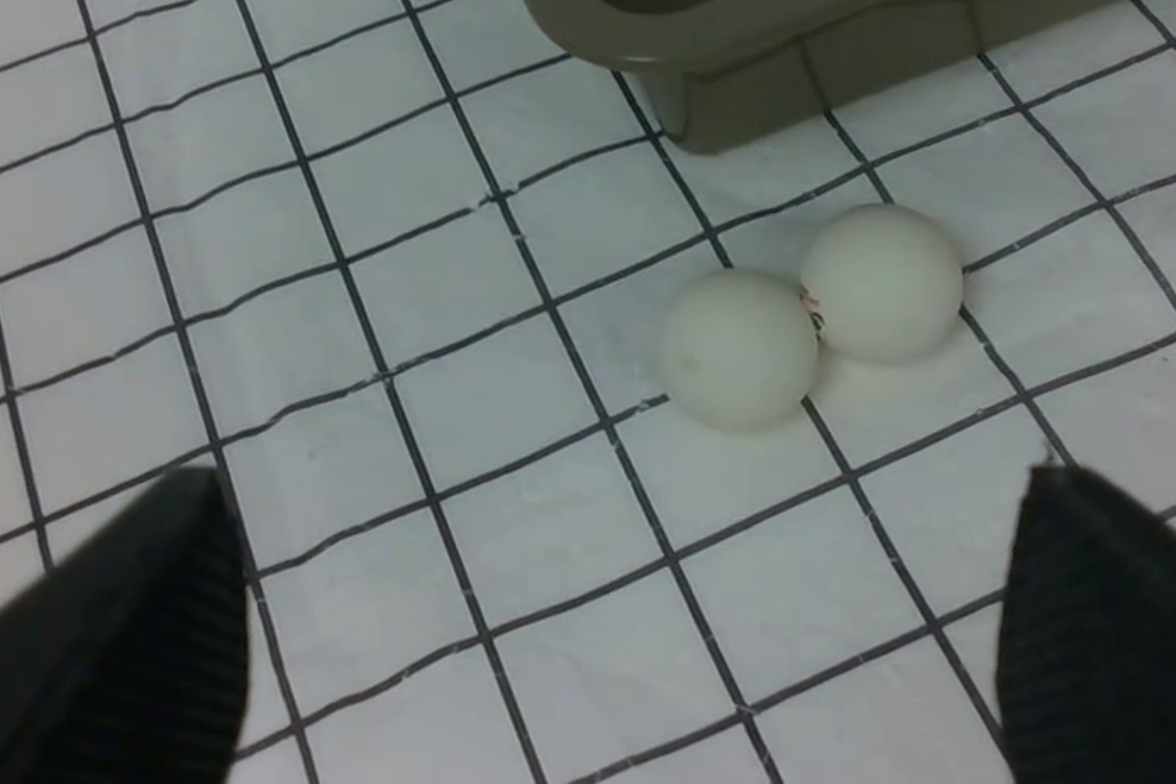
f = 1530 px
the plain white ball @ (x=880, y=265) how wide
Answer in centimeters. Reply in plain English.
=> Width-wise, the plain white ball @ (x=880, y=265) comes in at 3.8 centimetres.
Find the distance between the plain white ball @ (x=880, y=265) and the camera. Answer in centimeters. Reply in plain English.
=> From the viewpoint of this photo, the plain white ball @ (x=880, y=265) is 36.7 centimetres away.
